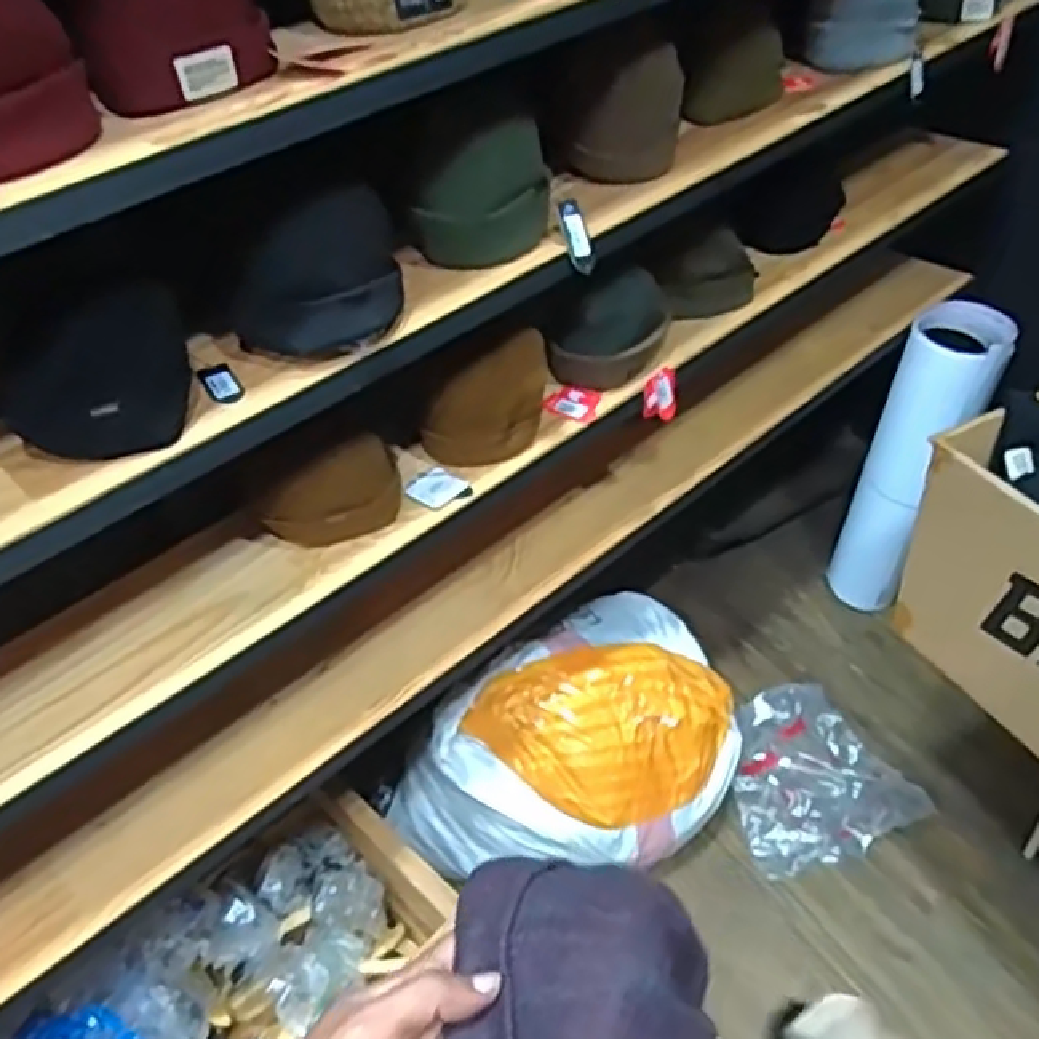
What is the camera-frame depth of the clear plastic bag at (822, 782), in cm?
166.0
